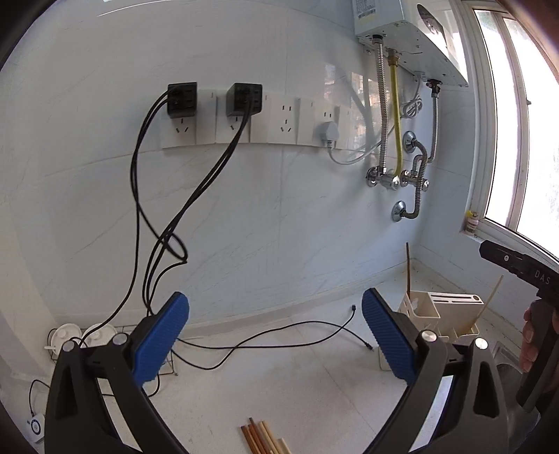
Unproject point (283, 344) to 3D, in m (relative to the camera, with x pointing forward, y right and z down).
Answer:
(0.437, 0.016, 0.246)

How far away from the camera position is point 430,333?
0.211ft

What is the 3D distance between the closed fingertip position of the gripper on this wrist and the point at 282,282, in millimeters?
360

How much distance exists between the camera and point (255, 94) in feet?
0.768

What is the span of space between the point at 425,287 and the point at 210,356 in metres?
0.702

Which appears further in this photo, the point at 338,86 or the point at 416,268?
the point at 416,268

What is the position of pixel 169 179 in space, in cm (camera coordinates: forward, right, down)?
(30.2, -16.7, -8.6)

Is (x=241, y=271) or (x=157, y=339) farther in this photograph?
(x=241, y=271)

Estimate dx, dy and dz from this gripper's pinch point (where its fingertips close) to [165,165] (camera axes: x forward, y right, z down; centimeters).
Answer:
(16.0, -17.1, -14.2)

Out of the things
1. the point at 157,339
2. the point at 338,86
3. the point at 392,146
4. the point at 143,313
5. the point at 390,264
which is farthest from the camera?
the point at 390,264

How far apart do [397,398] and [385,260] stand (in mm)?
444

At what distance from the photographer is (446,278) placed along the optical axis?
592mm

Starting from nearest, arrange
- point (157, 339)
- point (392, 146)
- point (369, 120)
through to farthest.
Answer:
point (157, 339) < point (369, 120) < point (392, 146)

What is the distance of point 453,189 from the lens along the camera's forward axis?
1.753ft

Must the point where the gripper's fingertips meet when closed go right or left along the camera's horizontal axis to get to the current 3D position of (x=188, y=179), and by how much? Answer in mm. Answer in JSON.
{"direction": "left", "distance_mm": 139}

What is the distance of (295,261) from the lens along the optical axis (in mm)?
473

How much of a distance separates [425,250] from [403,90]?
57.3 cm

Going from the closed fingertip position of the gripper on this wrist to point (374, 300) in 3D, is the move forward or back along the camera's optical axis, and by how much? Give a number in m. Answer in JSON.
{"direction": "back", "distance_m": 0.032}

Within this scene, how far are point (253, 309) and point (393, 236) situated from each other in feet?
1.543

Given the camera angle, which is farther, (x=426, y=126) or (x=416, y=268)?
(x=416, y=268)

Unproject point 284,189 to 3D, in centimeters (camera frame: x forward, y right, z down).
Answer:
(39.1, 1.6, -8.2)

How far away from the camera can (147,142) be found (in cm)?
26.3

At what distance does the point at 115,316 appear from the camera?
34.2cm

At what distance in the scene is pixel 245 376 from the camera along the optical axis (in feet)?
1.161

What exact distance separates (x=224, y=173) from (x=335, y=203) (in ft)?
0.811

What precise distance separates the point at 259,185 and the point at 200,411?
0.427 metres

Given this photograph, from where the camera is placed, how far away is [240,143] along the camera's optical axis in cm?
32.4
